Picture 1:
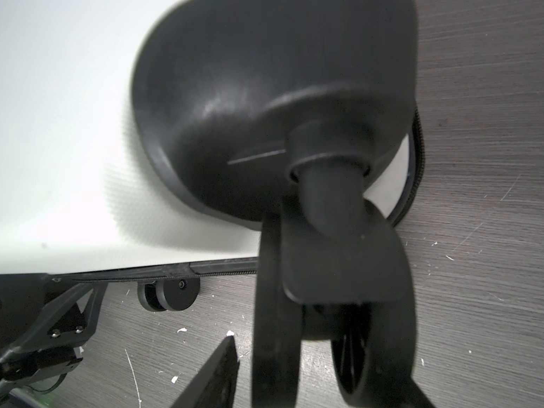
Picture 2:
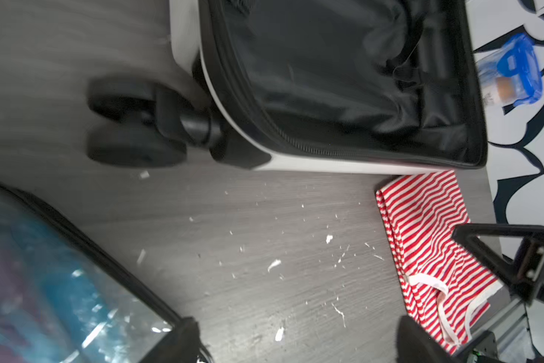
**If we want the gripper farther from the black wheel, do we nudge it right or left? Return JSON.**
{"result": "right"}

